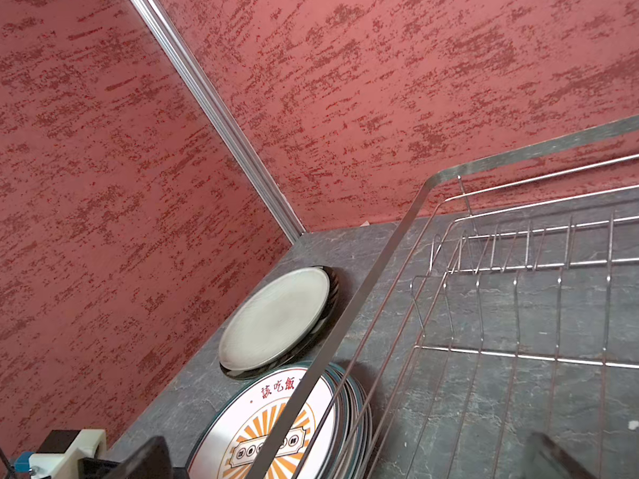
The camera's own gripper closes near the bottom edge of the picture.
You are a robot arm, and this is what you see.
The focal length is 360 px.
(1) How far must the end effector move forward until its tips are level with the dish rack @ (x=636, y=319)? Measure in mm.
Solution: about 180 mm
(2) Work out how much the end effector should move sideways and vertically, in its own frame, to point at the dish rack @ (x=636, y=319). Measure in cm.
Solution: 24.9 cm to the right; 9.3 cm down
